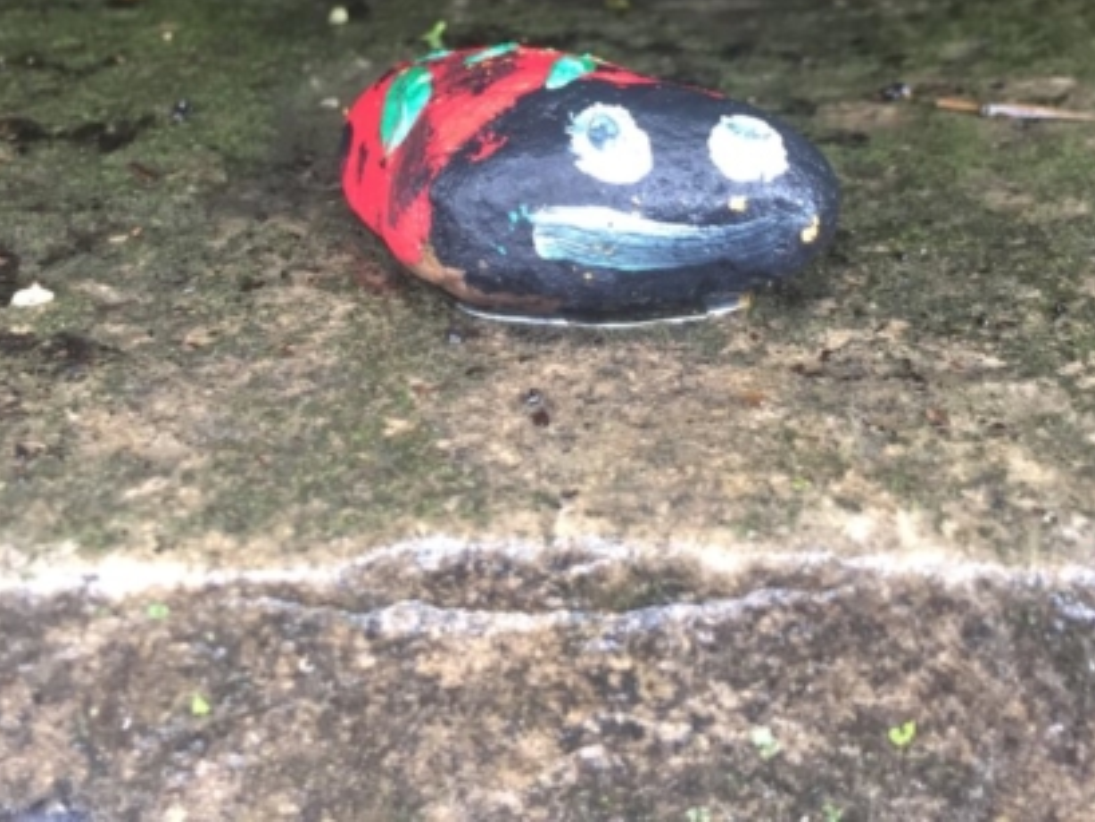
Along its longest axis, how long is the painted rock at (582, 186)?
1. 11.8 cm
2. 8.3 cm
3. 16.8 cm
2.
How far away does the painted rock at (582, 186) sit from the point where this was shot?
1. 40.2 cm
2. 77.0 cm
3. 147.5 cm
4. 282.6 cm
1.
